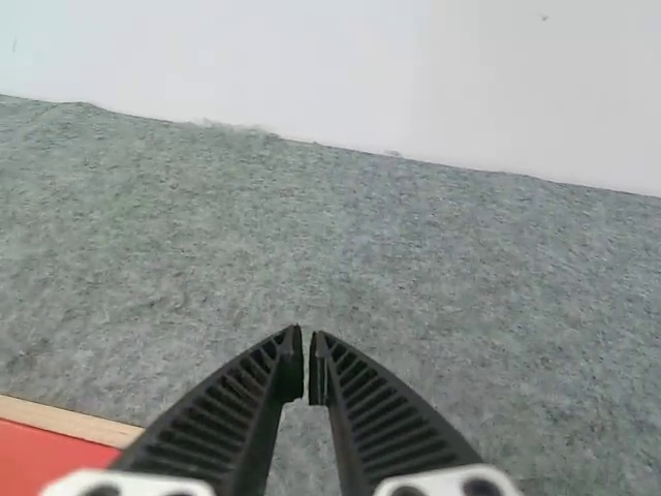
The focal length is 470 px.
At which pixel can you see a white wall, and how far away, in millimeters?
(413, 71), 407 millimeters

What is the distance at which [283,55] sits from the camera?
0.419 m

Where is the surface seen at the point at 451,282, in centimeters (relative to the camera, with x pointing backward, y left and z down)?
(-33.1, -8.9, 2.7)

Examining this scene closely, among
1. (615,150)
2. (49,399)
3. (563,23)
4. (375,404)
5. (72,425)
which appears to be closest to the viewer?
(375,404)

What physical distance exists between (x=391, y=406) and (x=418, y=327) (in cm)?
21.1

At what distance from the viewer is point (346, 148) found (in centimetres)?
46.1

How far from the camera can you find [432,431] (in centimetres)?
8.6

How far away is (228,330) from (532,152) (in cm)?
32.0

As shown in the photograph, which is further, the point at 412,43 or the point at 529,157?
the point at 529,157

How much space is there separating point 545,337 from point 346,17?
28.7 cm

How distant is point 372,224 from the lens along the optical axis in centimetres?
37.4

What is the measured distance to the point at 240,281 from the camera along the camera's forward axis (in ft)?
1.056

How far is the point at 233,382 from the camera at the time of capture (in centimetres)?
10.1

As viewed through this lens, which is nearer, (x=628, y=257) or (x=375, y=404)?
(x=375, y=404)

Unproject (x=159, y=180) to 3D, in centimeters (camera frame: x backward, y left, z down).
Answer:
(-40.6, 14.4, -5.6)

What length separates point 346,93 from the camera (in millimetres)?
437

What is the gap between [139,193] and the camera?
39.3 centimetres

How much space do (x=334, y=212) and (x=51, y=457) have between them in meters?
0.250
